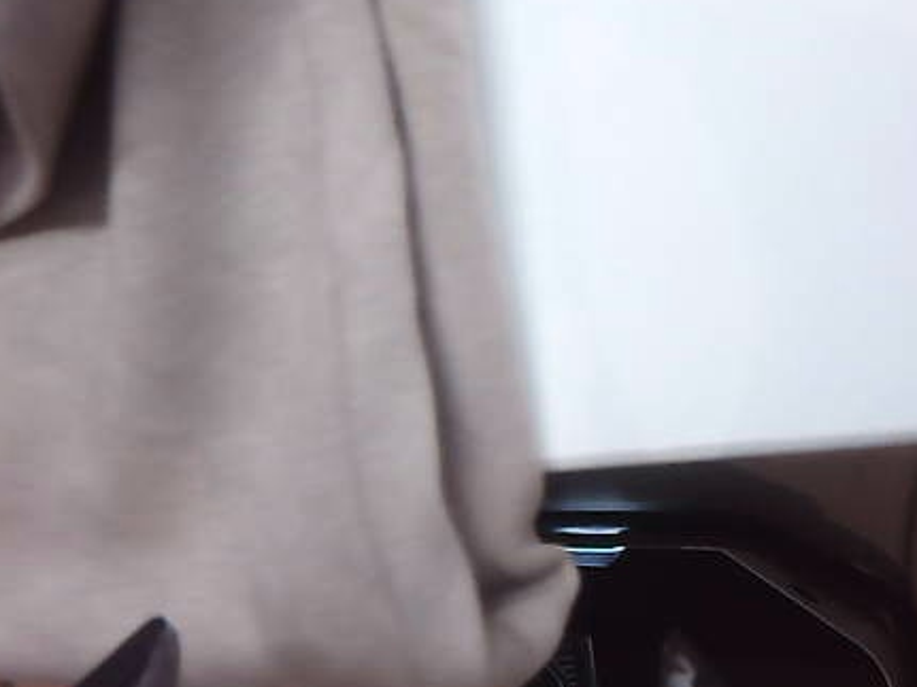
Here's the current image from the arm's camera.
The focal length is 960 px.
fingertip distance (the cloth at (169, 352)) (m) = 0.06
